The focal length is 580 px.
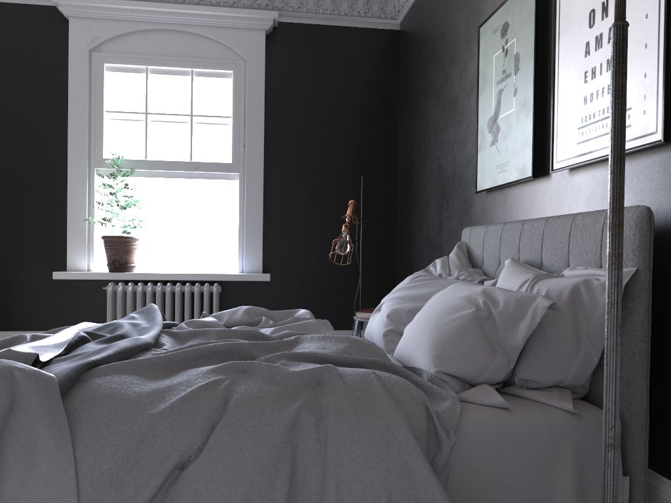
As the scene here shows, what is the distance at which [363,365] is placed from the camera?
2257 mm

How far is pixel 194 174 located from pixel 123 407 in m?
4.21

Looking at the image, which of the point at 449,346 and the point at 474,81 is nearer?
the point at 449,346

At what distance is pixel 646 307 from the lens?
6.57ft

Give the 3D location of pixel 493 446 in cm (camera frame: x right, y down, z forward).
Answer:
(53, 61, 194)

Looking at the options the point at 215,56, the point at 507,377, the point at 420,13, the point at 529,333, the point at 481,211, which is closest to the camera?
the point at 529,333

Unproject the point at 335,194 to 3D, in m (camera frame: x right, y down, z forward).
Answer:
(0.00, -0.71, 5.99)

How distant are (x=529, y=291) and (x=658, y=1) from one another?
1.14 metres

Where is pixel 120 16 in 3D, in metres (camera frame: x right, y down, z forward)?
(-2.04, -2.34, 5.51)

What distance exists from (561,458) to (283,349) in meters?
1.18

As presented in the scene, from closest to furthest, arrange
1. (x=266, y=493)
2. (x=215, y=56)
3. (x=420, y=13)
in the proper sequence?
(x=266, y=493), (x=420, y=13), (x=215, y=56)

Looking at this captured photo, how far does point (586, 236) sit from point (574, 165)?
449 millimetres

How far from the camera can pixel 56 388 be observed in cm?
177

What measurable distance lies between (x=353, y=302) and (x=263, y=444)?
4.29m

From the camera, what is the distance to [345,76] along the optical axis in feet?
19.6

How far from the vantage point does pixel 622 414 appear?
207 centimetres

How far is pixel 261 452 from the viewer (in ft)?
5.75

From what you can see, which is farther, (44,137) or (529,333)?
(44,137)

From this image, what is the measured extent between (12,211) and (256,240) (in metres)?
2.33

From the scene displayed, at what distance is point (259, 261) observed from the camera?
5756mm

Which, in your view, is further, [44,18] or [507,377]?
[44,18]

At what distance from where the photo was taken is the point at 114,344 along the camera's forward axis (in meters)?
2.27

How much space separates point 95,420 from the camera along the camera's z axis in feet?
5.79
